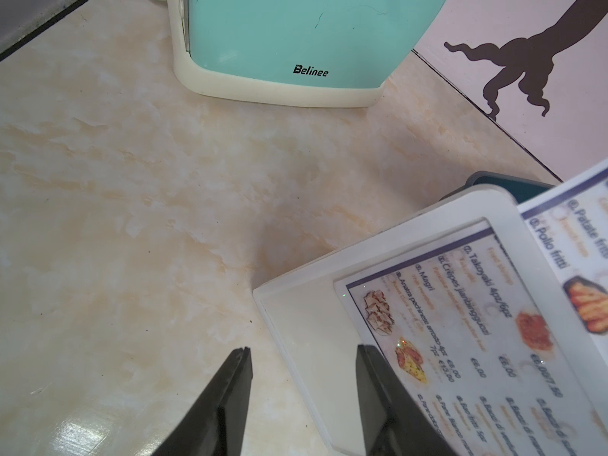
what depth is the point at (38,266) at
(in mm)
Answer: The depth is 201 millimeters.
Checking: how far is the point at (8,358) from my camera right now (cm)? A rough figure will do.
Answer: 18 centimeters or so.
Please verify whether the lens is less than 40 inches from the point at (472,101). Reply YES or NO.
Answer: YES
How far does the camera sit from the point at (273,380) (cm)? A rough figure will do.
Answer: Approximately 25 centimeters.
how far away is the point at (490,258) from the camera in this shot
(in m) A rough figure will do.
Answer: 0.11 meters, roughly.
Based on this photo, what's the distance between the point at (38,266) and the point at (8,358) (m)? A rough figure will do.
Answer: Roughly 0.06 meters in a straight line.
